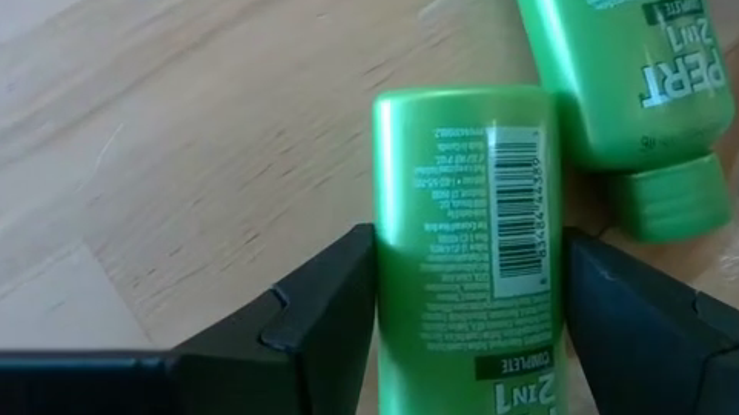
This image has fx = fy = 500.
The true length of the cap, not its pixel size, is two centimetres.
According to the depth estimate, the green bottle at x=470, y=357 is nine centimetres from the camera.
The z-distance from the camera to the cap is ten centimetres.
